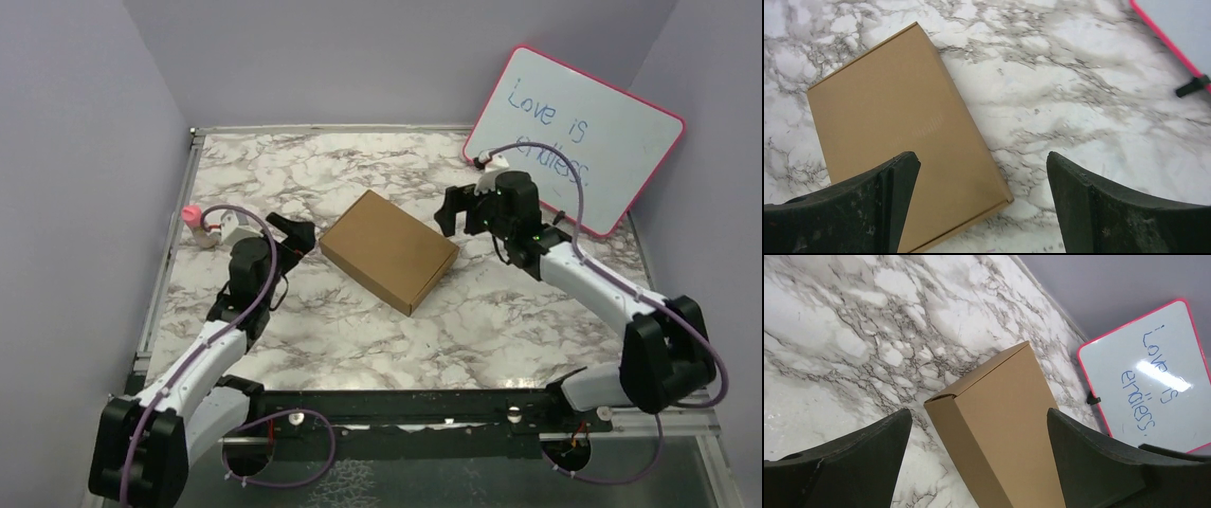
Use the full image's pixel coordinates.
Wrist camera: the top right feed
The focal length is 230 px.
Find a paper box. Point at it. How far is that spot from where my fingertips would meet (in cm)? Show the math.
Where the fingertips would meet: at (980, 157), depth ≈ 14.9 cm
Paper box: at (895, 121), depth ≈ 27.5 cm
Ahead = object depth − fingertip depth = 27.5 − 14.9 = 12.6 cm
Right of the fingertips ≈ -10.6 cm
Down from the fingertips ≈ -2.6 cm
Total distance = √(ahead² + right² + down²) = √(12.6² + (-10.6)² + (-2.6)²) = 16.7 cm
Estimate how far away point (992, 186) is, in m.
0.237
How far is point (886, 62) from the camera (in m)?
0.297
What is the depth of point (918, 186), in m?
0.251
